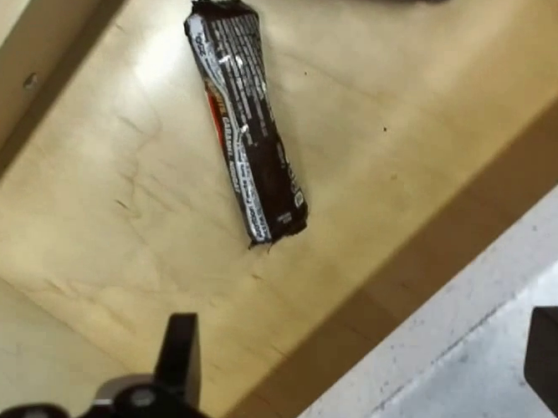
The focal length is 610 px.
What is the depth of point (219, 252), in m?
0.353
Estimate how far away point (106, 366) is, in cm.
37.9
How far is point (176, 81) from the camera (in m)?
0.318
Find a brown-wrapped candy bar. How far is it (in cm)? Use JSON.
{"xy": [222, 22], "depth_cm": 27.5}
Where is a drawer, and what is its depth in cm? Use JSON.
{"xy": [7, 220], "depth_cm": 35.3}
